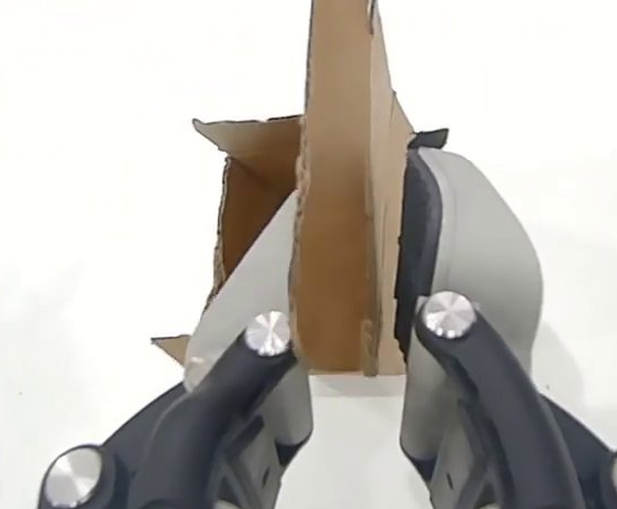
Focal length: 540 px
1. Estimate how far from the lens the surface at (82, 423) is. Measure in m.
0.324 meters
2. With the surface at (504, 396) as zero, what's the depth of the surface at (567, 286) (m)?
0.152 meters
3. What's the camera's distance to the surface at (397, 69) (m)?
0.285 meters
4. Tell me the distance between the surface at (423, 379) and the surface at (225, 88). Measure in m.
0.292 meters
5. Where along the depth axis is the surface at (225, 88), counting from the camera (m)?
0.338 meters
